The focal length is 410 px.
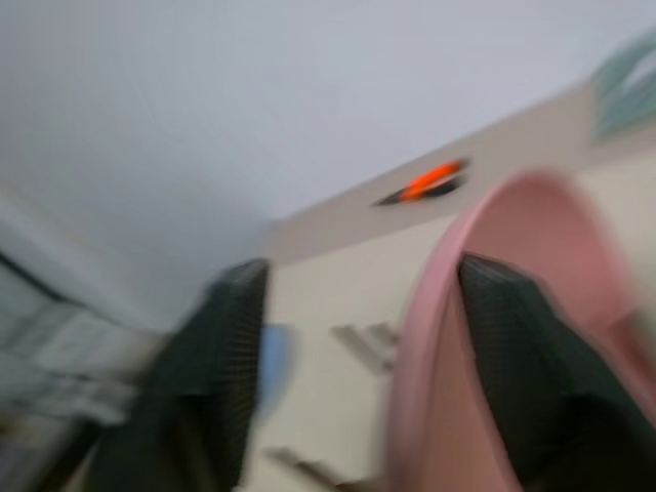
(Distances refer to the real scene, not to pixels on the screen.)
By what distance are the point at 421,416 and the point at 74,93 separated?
102.8cm

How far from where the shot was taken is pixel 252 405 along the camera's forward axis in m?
0.08

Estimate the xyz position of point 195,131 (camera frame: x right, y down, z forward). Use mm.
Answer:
(-262, -234, 829)

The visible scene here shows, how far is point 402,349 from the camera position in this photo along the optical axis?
97 mm

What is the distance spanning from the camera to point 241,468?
0.08m

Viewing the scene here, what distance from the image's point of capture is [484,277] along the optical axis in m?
0.09

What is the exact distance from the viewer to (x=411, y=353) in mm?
94

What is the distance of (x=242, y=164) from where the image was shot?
85.2cm

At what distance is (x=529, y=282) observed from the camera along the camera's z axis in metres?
0.08

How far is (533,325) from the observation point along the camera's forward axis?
70 millimetres

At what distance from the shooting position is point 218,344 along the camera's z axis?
0.223 feet

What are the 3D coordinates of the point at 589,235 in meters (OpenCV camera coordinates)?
(0.114, -0.004, 0.171)

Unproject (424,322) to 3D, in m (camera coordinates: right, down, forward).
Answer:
(0.024, 0.018, 0.097)
